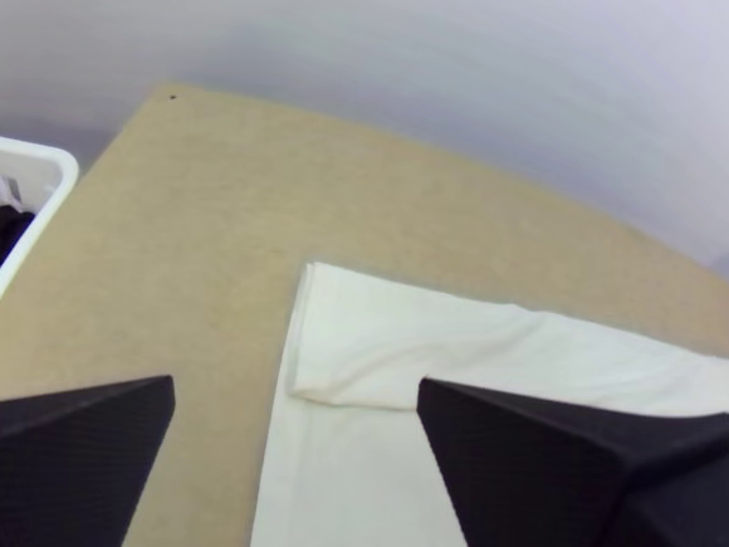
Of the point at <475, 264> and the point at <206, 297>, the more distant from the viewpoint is the point at <475, 264>.
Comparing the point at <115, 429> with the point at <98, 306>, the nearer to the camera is the point at <115, 429>.
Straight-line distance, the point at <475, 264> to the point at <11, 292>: 0.370 m.
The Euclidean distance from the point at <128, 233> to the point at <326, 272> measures 0.153 m.
